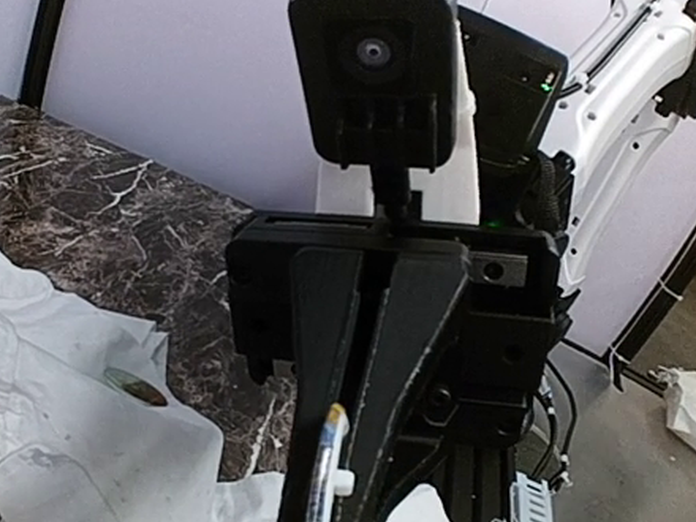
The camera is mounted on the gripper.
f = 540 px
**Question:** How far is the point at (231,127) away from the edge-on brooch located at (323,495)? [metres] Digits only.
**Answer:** 0.694

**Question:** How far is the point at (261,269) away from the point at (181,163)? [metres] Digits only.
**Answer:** 0.656

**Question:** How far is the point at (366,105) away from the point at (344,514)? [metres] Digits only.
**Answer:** 0.091

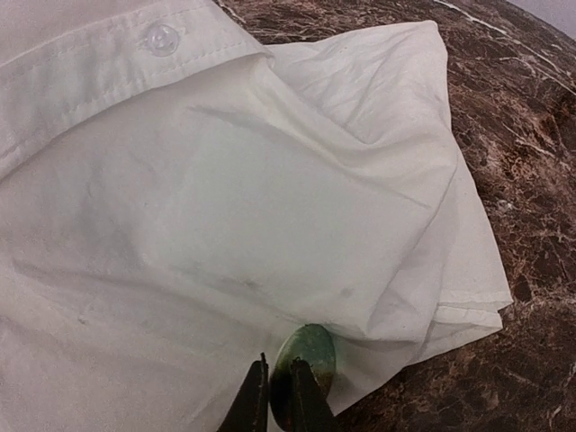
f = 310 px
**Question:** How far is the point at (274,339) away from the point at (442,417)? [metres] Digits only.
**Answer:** 0.096

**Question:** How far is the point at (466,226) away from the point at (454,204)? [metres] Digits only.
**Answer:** 0.014

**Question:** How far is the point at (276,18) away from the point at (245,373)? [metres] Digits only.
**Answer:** 0.267

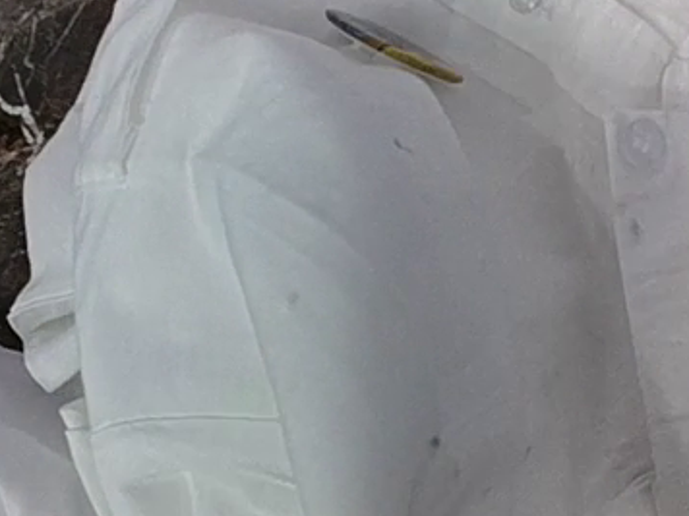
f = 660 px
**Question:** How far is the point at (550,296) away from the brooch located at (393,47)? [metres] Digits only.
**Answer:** 0.090

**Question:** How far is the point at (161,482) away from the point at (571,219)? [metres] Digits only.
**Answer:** 0.124

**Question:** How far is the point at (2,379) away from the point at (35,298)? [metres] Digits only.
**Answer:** 0.036

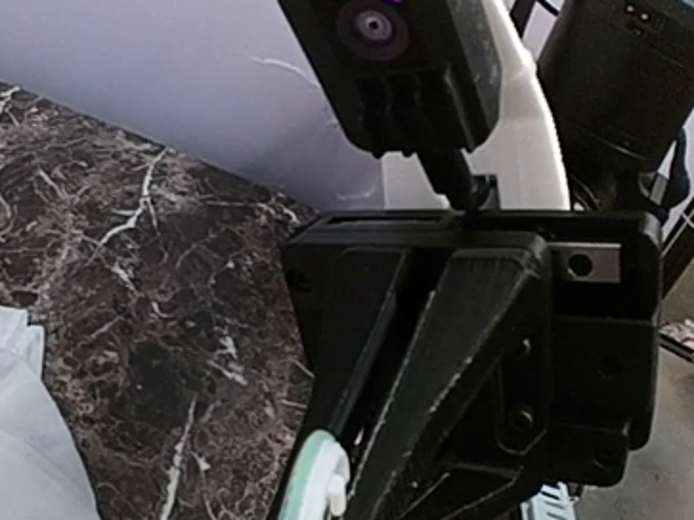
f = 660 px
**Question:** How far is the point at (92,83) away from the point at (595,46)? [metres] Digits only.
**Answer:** 0.598

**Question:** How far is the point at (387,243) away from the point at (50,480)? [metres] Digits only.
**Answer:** 0.147

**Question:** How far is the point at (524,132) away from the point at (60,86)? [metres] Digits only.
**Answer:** 0.641

